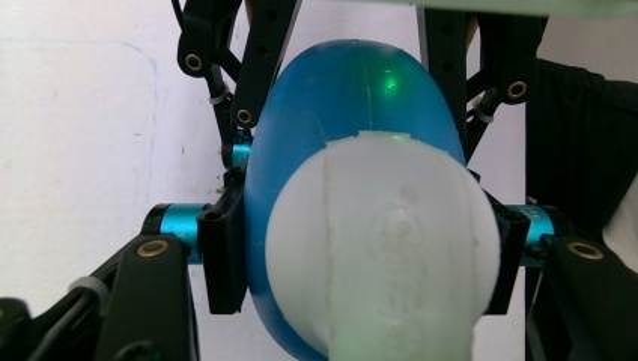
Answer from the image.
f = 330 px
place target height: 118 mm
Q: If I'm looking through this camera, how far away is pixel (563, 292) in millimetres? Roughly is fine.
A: 63 mm
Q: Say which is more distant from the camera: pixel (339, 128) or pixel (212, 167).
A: pixel (212, 167)
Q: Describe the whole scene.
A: Black gripper fingers with shiny teal parts press against both sides of a smooth, rounded blue object with a white part in front. A green glow shows on the blue surface. The background is mostly a pale surface, with something dark at the right.
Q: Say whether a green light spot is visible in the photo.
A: Yes, there is one.
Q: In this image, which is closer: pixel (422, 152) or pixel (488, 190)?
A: pixel (422, 152)
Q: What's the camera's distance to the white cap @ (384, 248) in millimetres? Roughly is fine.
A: 54 mm
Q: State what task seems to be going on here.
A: A gripper seems to be grasping or holding a rounded blue and white object.
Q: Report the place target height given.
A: The place target height is 118 mm.
